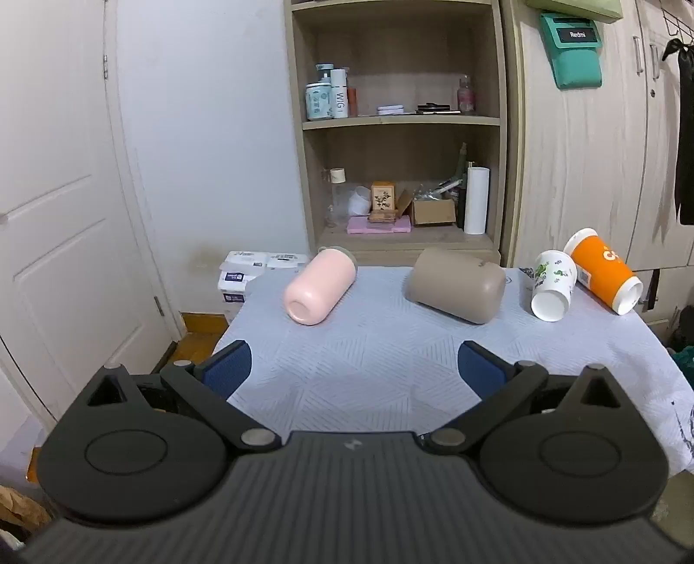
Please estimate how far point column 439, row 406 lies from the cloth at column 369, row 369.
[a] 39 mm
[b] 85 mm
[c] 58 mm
b
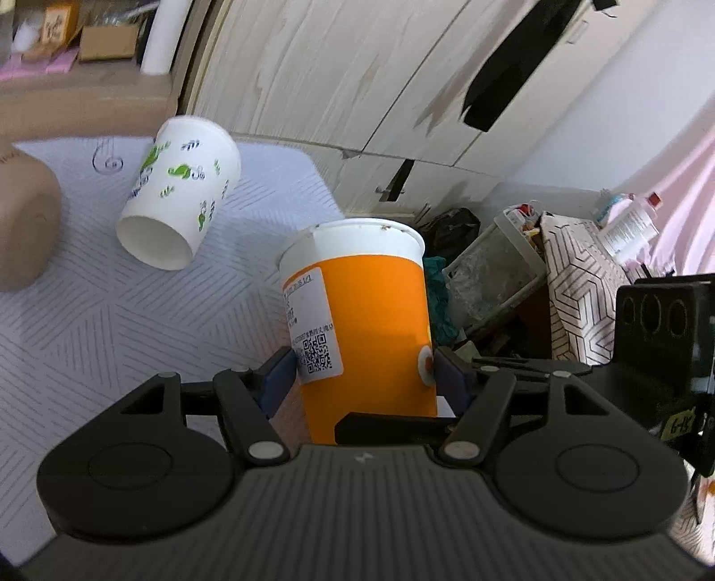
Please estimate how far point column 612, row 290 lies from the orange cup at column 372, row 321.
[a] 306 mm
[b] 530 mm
b
